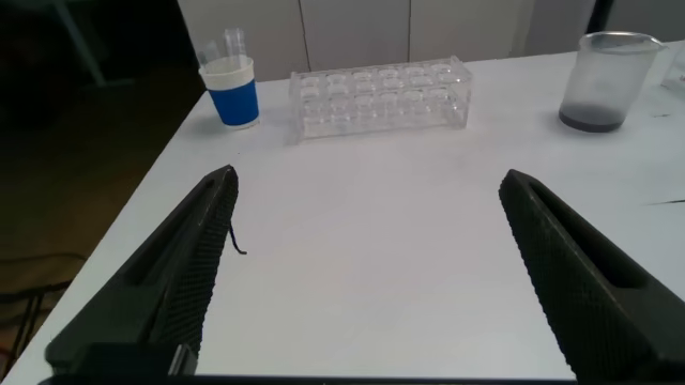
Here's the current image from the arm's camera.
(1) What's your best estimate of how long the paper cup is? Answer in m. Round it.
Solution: Roughly 0.10 m.
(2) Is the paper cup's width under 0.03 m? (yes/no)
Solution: no
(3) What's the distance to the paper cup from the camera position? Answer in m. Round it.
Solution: It's 0.47 m away.
